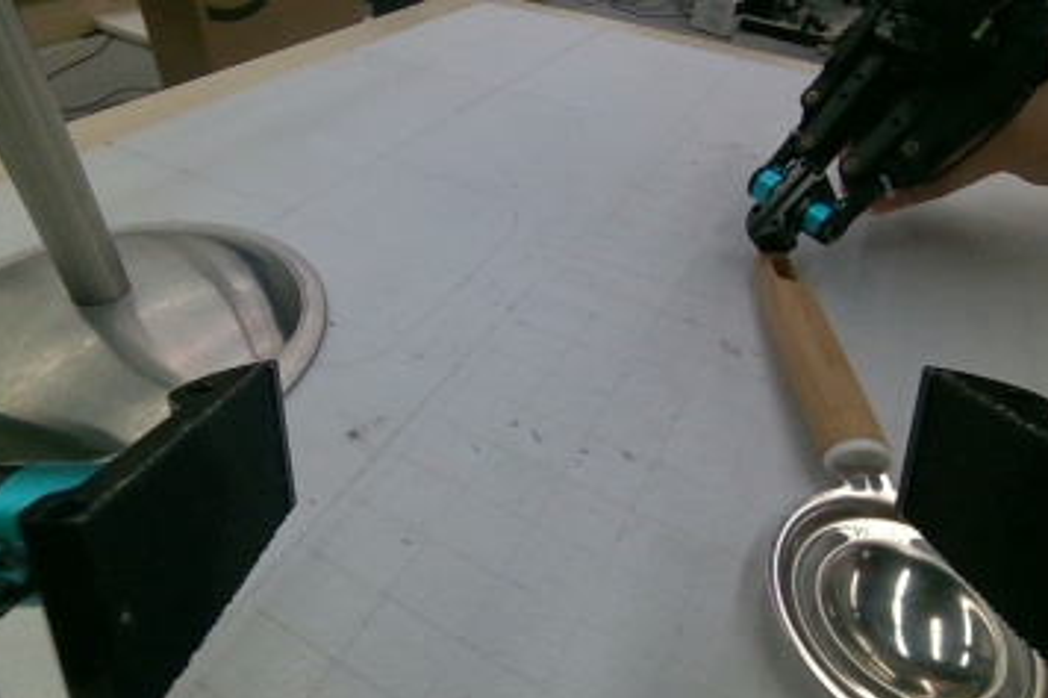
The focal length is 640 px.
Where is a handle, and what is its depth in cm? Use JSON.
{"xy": [843, 428], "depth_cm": 19.7}
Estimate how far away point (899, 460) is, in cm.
21.4
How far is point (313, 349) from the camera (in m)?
0.231
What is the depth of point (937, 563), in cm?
17.4
